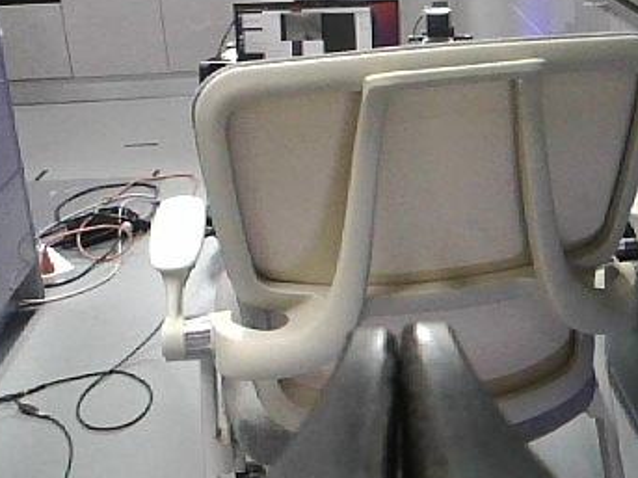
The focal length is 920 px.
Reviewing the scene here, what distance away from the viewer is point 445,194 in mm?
835

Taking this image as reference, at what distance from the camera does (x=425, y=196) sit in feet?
2.734

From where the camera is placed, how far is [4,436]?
1.837 metres

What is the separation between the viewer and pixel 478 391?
0.322 ft

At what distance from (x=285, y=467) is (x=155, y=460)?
170.2cm

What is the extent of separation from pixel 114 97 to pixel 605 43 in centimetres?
355.3

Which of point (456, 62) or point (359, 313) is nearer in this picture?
point (456, 62)

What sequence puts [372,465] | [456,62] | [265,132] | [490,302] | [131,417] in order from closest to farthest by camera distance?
[372,465]
[456,62]
[265,132]
[490,302]
[131,417]

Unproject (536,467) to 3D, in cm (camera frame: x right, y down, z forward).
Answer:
(2.0, 2.1, 8.5)

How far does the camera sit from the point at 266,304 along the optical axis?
0.917m

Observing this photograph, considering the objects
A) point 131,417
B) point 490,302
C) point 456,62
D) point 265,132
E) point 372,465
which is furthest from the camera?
point 131,417

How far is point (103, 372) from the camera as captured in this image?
2002 mm

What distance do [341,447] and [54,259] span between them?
253.2 cm

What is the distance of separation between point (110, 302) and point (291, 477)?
2276 mm

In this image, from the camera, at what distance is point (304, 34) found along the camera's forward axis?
1929 mm

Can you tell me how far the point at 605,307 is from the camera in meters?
0.904

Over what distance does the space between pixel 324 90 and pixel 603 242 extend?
1.150 feet

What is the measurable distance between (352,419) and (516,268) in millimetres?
823

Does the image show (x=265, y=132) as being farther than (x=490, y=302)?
No

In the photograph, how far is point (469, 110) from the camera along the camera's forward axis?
30.64 inches

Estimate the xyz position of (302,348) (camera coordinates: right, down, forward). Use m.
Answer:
(-0.015, 0.101, 0.874)

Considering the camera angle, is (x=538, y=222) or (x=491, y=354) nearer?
(x=538, y=222)

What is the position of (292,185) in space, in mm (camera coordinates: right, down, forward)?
(-24, -49, 838)
